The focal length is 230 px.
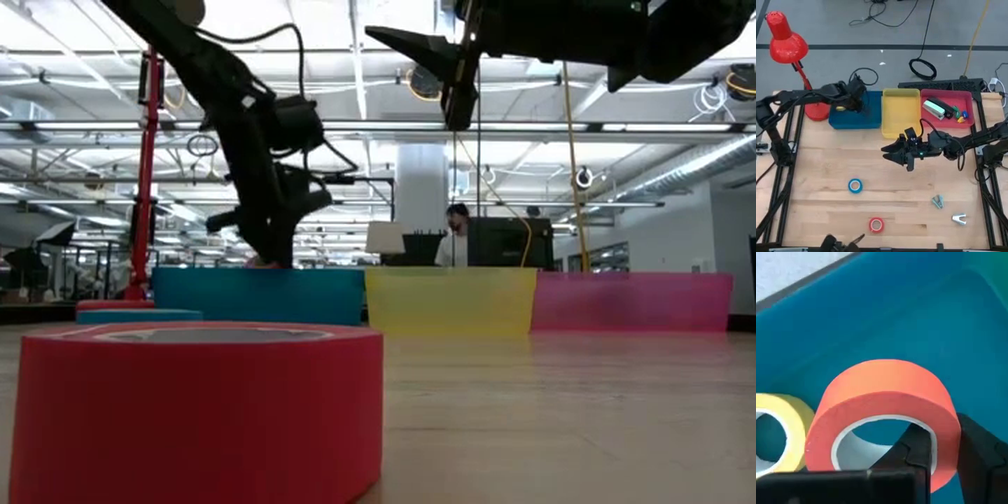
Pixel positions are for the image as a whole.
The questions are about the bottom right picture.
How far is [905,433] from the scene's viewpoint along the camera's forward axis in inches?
3.26

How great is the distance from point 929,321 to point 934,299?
0.061 feet

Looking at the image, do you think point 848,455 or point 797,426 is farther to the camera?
point 797,426

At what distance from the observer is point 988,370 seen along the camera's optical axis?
16.7 centimetres

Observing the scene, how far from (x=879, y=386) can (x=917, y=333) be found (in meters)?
0.110

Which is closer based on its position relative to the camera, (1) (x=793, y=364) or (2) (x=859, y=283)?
(2) (x=859, y=283)

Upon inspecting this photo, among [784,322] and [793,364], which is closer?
[784,322]

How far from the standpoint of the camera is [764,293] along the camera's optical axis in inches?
7.54

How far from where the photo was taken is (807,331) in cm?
16.0

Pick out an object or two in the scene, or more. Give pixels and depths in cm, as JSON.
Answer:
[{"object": "orange tape roll", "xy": [882, 409], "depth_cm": 7.7}]

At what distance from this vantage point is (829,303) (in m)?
0.147

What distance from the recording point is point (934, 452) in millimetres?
83

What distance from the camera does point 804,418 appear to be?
158mm

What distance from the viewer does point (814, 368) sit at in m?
0.181

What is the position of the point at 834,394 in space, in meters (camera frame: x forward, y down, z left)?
(0.085, 0.006, 0.016)

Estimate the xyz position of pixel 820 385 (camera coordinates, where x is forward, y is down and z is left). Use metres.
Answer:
(0.180, 0.006, 0.046)

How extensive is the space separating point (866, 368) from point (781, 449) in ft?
0.401

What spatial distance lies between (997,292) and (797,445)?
0.603ft
